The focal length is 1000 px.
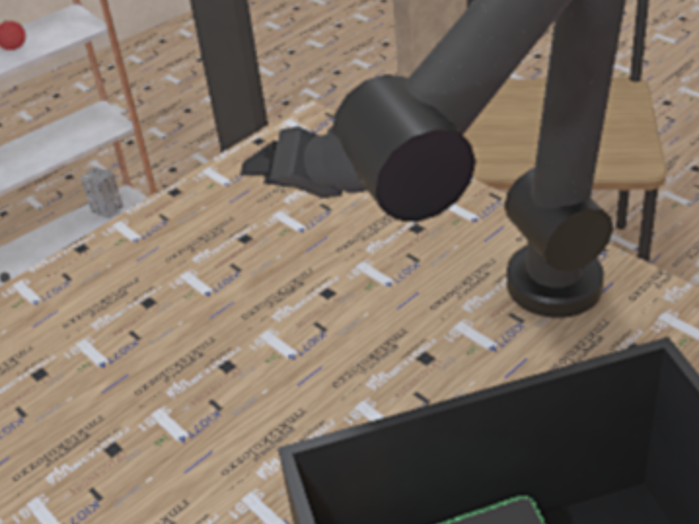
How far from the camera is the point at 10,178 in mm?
2590

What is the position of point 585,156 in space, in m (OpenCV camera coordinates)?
(0.281, -0.126, 1.211)

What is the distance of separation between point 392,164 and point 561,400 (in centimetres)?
31.9

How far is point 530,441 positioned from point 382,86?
1.296ft

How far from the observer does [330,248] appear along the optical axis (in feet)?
4.903

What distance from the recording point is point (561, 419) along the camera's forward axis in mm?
1031

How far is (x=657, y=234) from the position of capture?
8.846ft

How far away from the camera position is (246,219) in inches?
61.59

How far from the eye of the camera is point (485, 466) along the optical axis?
1.043 meters

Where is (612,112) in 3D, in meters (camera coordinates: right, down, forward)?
(0.604, -0.347, 2.335)

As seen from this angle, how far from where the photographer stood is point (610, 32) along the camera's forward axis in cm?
110.8

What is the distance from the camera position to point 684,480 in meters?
1.046

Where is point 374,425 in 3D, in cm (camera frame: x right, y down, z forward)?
(2.3, 15.4, 96.0)

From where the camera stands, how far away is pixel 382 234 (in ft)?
4.946
